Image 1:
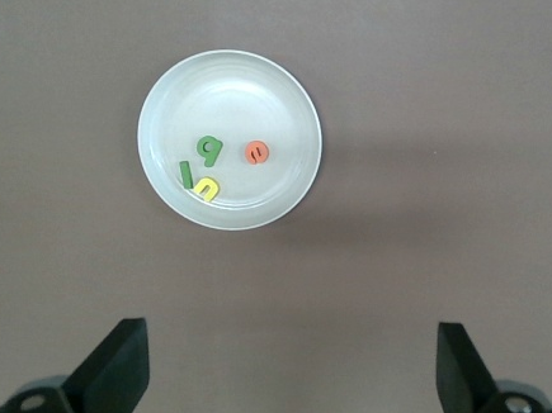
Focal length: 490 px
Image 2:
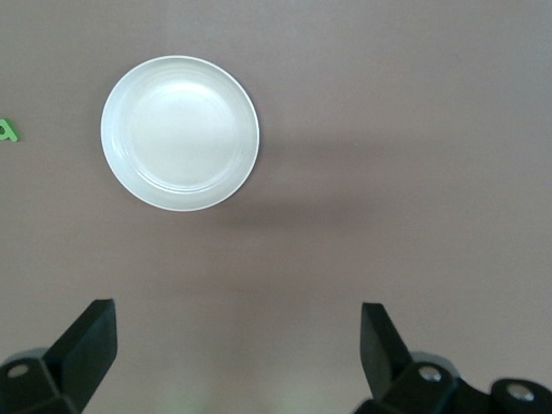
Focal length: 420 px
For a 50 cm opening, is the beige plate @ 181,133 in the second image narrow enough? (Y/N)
Y
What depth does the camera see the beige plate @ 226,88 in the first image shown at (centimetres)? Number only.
53.9
